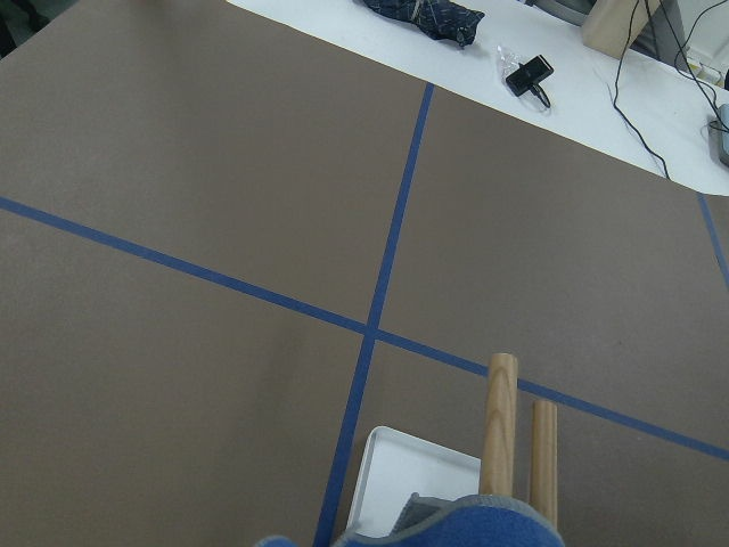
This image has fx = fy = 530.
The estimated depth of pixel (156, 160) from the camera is 47.7cm.
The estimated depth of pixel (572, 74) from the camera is 108.8cm.
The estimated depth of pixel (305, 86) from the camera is 60.8cm.
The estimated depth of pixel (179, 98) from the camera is 53.4cm.
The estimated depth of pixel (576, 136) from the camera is 94.5cm.
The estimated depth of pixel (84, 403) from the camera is 33.7cm.
